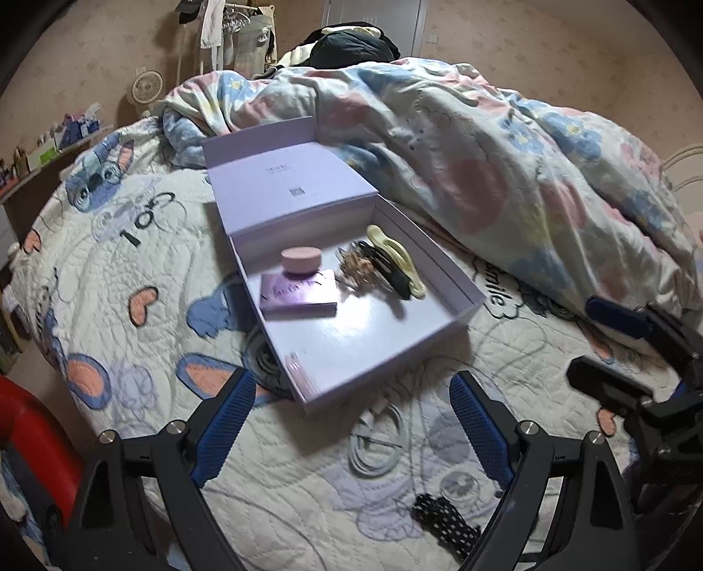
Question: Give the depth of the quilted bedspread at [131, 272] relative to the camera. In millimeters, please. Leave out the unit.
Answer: 310

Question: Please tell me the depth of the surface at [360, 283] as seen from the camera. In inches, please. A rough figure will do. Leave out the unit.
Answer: 13

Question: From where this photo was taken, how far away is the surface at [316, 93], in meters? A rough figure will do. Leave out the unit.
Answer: 0.44

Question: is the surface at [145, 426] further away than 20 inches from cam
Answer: No

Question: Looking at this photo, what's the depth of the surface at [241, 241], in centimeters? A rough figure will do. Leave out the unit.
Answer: 31

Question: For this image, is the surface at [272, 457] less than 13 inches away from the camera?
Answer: Yes

